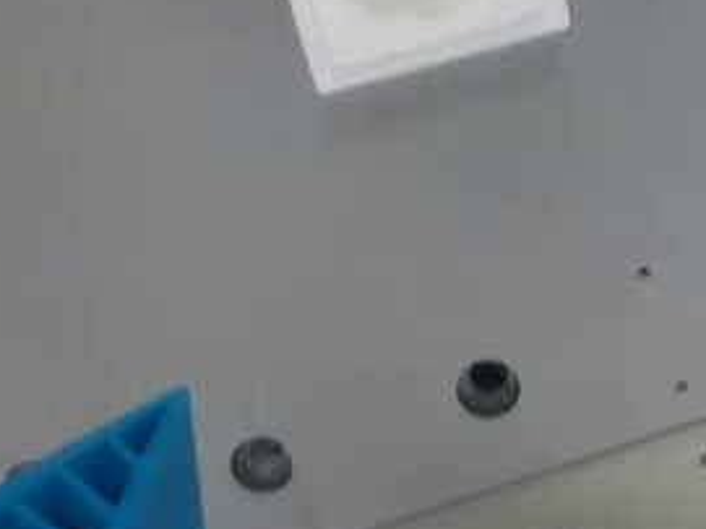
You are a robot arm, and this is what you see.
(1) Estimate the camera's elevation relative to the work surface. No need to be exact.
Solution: 413 mm
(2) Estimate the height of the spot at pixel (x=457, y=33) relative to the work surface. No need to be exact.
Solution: 48 mm
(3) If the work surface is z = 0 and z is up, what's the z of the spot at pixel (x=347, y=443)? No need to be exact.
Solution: 0 mm
